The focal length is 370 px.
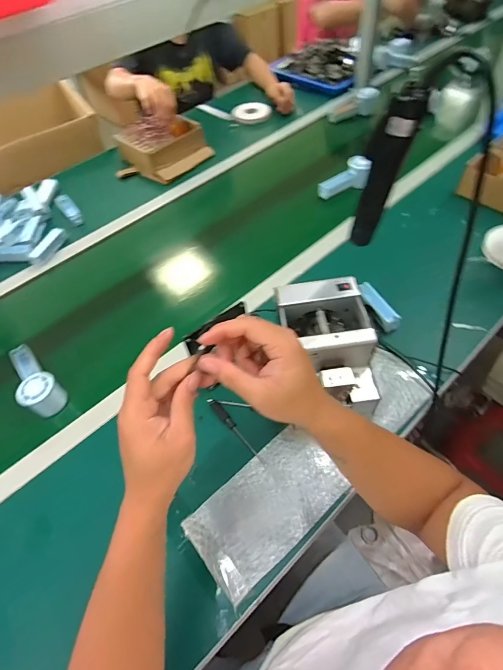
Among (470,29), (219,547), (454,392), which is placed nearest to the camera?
(219,547)

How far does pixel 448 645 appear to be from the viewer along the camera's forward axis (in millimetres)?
254

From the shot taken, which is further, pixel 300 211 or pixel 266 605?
pixel 300 211

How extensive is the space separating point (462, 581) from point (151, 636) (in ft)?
0.91

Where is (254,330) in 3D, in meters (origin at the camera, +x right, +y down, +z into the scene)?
(0.003, -0.004, 0.324)

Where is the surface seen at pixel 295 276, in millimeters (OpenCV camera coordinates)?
(95, -128, 799)

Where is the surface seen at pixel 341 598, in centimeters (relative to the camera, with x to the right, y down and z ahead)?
(15.2, 44.3, 61.9)

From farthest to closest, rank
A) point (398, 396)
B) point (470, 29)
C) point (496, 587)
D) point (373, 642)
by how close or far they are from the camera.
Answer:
point (470, 29) → point (398, 396) → point (373, 642) → point (496, 587)

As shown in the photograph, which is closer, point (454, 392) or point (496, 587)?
point (496, 587)

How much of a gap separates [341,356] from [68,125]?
112.6 cm

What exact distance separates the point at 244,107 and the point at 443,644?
137.5 centimetres

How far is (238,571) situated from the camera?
18.92 inches

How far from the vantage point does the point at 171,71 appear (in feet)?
4.44

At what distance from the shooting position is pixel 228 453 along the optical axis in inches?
22.60

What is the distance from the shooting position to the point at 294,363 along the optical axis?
324mm

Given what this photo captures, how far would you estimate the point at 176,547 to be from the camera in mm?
496

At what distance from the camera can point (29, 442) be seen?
0.71 metres

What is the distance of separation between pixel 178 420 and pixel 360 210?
13.39 inches

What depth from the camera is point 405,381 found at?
2.015 feet

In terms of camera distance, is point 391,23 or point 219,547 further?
point 391,23

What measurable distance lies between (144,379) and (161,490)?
95mm

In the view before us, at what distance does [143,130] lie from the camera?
1063 millimetres

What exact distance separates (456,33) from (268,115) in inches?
42.34
